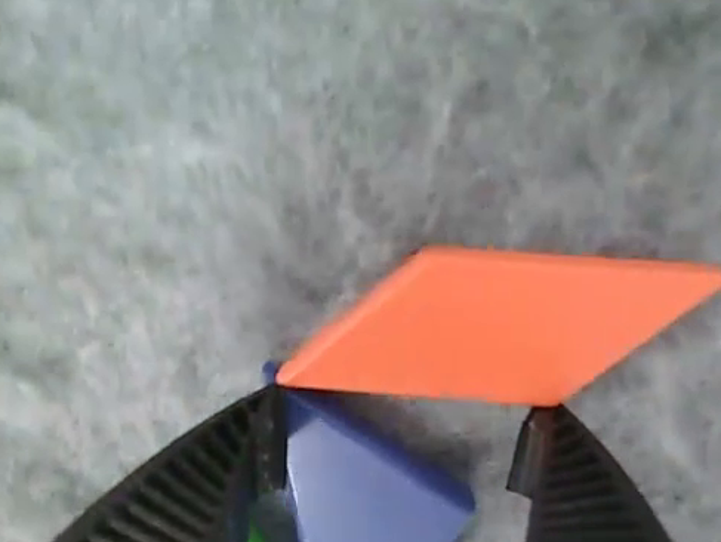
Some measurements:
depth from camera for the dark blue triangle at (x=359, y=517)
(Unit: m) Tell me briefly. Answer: I'd estimate 0.13 metres.
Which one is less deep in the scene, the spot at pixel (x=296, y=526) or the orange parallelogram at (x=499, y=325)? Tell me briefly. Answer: I'd say the orange parallelogram at (x=499, y=325).
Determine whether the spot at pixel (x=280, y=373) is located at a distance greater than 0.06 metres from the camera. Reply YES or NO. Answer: YES.
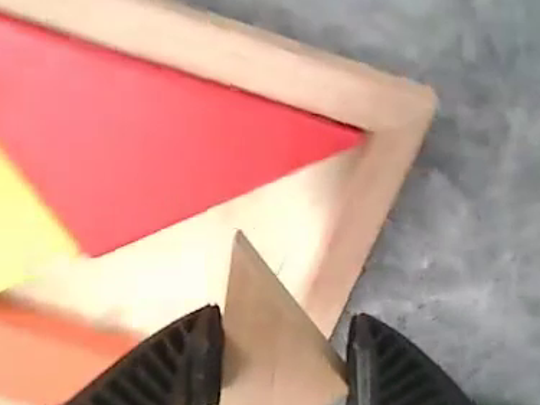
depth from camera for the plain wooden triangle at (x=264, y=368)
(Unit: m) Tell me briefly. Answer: I'd estimate 0.12 metres.
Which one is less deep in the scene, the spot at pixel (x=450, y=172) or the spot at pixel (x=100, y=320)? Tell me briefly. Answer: I'd say the spot at pixel (x=450, y=172).
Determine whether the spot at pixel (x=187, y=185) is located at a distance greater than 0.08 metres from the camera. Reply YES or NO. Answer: YES.
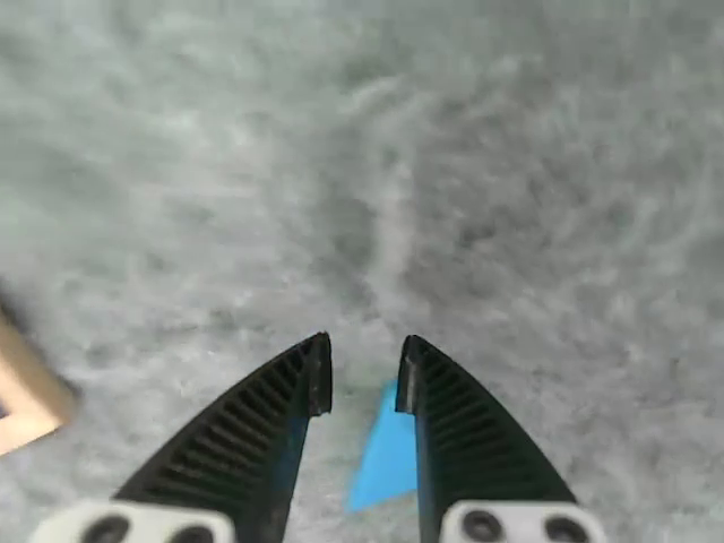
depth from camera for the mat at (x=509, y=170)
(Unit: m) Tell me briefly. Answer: I'd estimate 0.12 metres.
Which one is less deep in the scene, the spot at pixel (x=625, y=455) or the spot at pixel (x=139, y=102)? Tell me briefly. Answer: I'd say the spot at pixel (x=139, y=102).
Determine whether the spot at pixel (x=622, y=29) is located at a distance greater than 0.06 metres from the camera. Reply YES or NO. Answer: YES.
